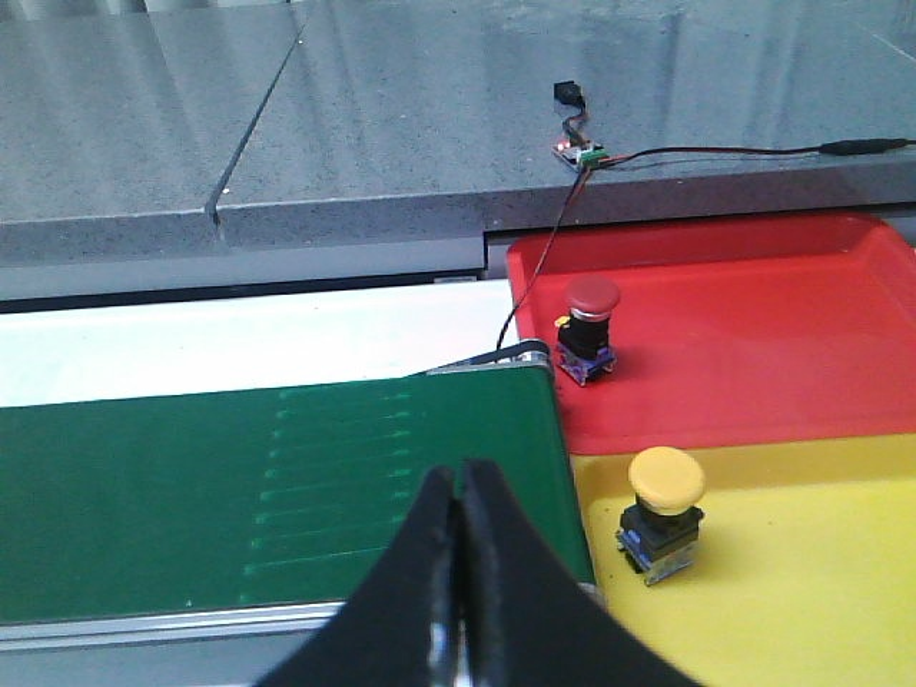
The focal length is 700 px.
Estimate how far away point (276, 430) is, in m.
0.412
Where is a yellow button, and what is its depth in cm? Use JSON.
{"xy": [666, 475], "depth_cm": 35.8}
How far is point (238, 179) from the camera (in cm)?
61.1
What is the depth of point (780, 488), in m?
0.432
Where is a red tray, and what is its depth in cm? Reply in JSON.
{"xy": [762, 329], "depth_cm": 54.9}
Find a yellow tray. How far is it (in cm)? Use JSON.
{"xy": [796, 594], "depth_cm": 38.2}
